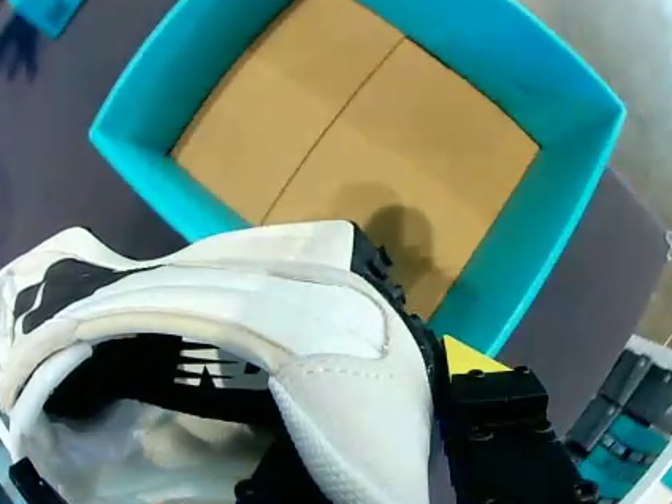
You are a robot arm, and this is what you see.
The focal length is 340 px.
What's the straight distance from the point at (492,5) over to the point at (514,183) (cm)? 20.3cm
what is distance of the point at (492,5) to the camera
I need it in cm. 19.9cm
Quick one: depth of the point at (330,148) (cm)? 33.8cm
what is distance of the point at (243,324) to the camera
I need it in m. 0.080m
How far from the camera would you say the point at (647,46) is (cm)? 95.3cm
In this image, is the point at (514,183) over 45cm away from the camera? no
